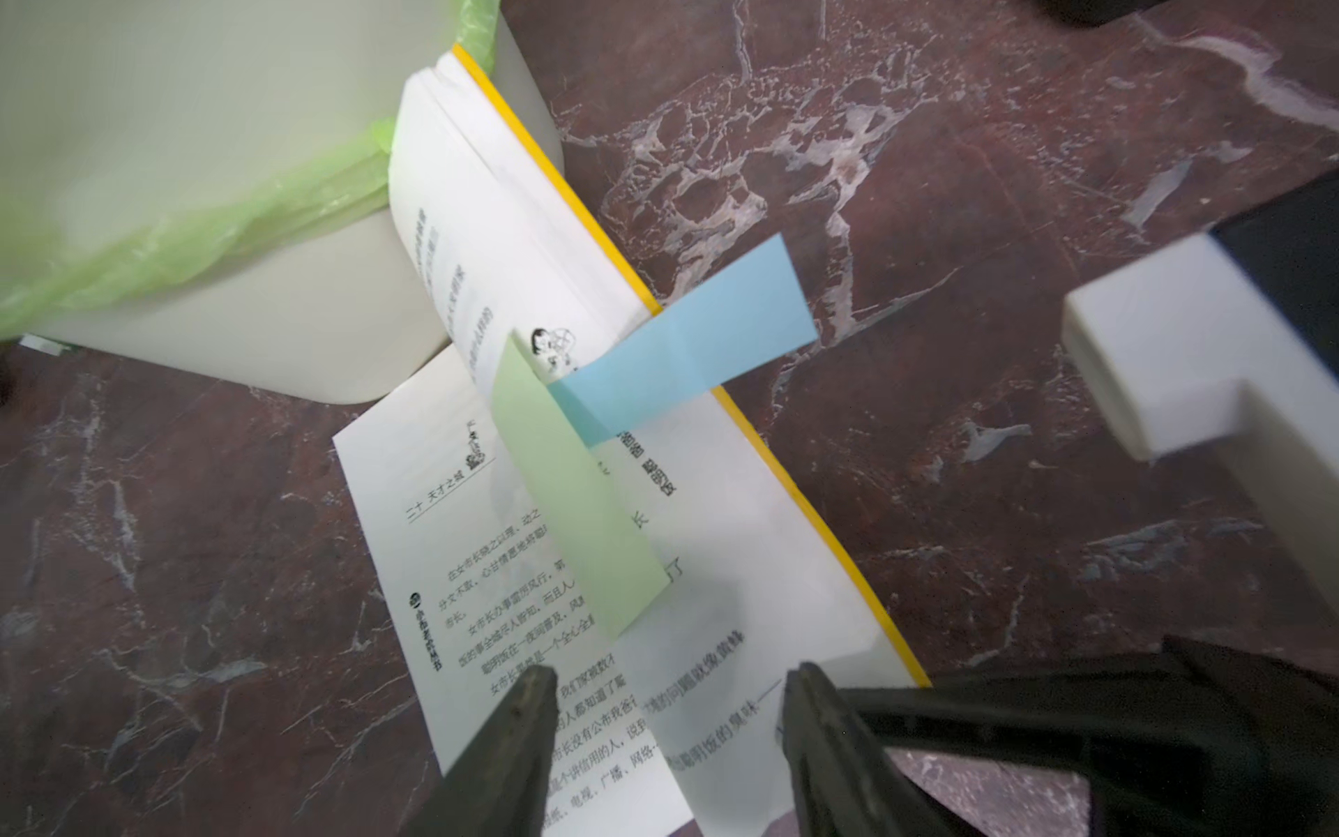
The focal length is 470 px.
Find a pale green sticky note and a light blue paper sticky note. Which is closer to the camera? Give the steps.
Pale green sticky note: at (602, 542), depth ≈ 12.9 cm
Light blue paper sticky note: at (741, 318), depth ≈ 9.2 cm
Comparison: 9.2 < 12.9
Answer: light blue paper sticky note
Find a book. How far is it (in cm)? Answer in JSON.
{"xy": [667, 751], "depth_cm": 12.8}
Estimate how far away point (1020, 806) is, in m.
0.15
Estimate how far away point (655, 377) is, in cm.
10.8
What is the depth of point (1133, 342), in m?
0.08
